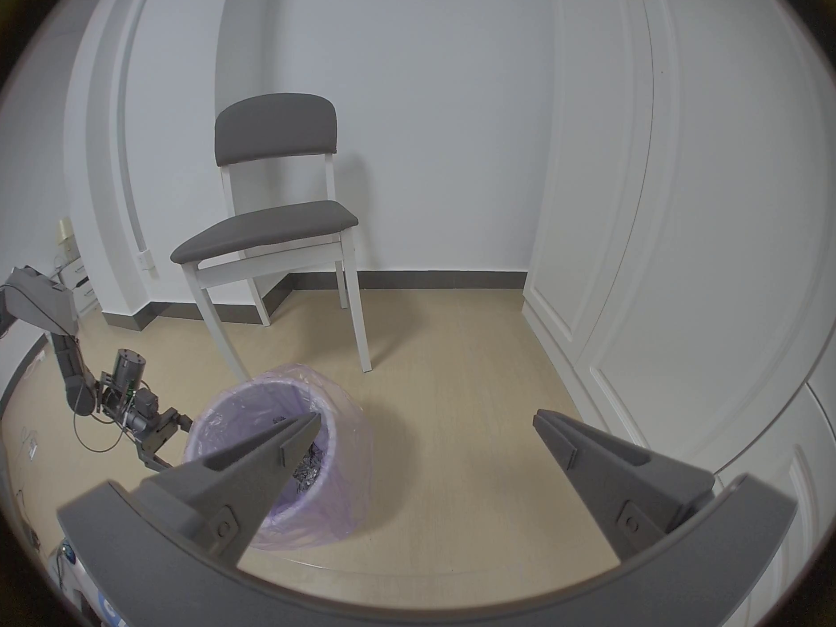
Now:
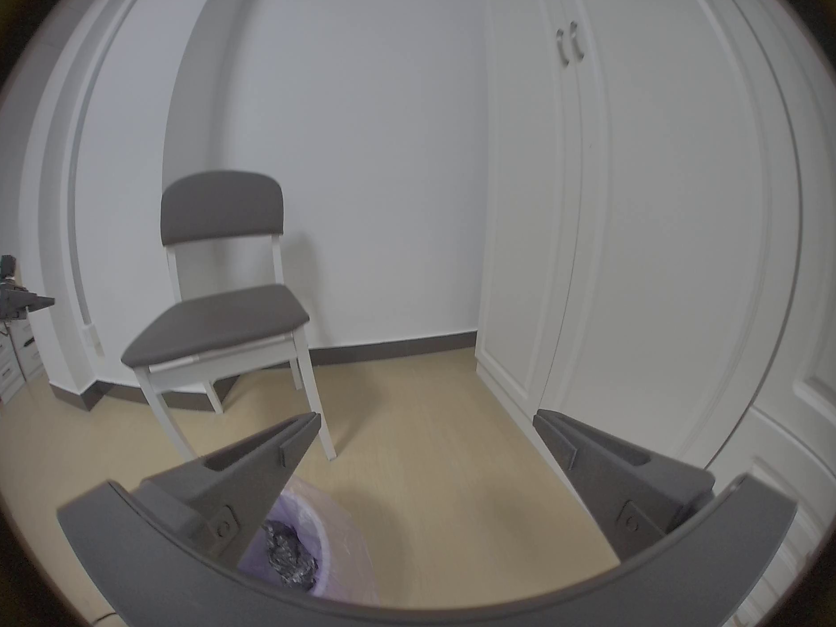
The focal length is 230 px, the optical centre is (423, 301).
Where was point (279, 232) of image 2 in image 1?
[332, 151]
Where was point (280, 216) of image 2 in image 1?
[333, 134]
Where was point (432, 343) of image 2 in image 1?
[480, 278]
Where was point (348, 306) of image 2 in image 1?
[399, 230]
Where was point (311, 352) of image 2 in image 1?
[359, 273]
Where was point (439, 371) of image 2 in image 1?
[484, 305]
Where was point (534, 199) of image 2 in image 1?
[603, 124]
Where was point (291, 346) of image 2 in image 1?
[338, 249]
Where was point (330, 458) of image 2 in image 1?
[365, 371]
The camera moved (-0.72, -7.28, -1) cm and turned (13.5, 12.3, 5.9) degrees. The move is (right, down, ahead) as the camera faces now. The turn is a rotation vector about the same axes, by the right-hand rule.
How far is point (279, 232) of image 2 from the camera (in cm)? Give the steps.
Same point in image 1: (332, 151)
Lens distortion: too large to triangulate
Depth: about 63.9 cm
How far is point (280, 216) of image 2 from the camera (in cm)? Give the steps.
Same point in image 1: (333, 134)
Lens distortion: too large to triangulate
Depth: about 62.2 cm
